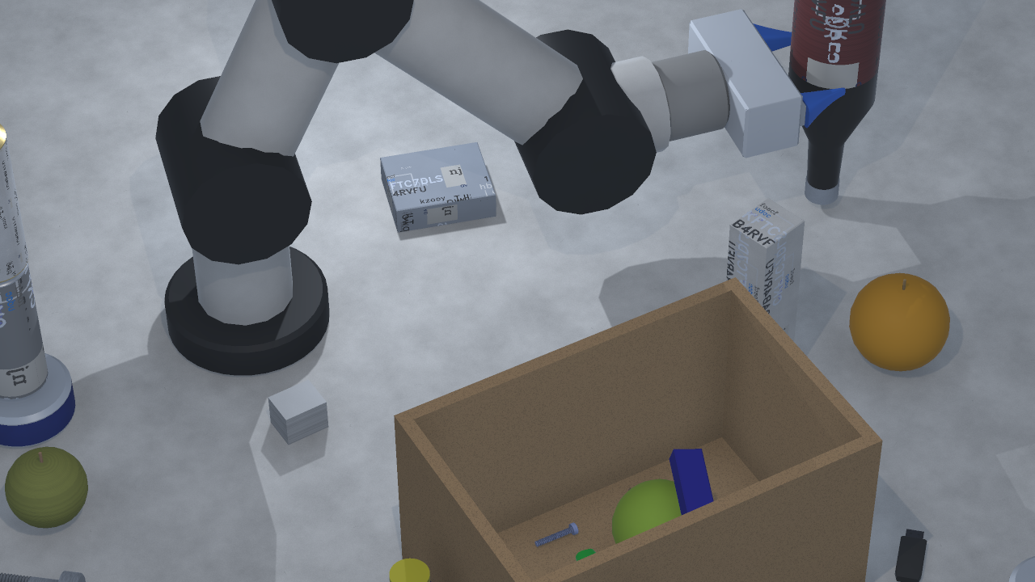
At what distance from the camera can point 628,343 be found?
208.4cm

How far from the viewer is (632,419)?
2.147m

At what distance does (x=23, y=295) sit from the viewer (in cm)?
214.6

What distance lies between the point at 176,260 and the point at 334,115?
0.771 ft

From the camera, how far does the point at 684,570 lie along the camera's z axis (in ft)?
6.450

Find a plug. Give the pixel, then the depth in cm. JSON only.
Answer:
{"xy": [910, 557], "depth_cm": 212.2}

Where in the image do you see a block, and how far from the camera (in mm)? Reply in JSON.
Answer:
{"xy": [298, 411], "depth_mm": 2210}

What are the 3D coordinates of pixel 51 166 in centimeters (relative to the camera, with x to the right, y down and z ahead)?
(-42.5, -11.3, 247.6)

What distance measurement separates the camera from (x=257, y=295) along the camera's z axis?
225.6 centimetres

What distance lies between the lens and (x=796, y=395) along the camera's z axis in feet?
6.787

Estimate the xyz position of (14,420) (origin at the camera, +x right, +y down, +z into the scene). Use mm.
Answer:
(-407, 105, 2201)

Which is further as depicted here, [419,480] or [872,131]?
[872,131]

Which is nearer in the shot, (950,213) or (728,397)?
(728,397)

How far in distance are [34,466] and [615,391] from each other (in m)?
0.460

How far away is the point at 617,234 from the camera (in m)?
2.404

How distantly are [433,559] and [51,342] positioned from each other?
45.1cm

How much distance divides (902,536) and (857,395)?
0.533ft

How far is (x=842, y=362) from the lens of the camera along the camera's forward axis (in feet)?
7.504

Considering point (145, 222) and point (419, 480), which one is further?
point (145, 222)
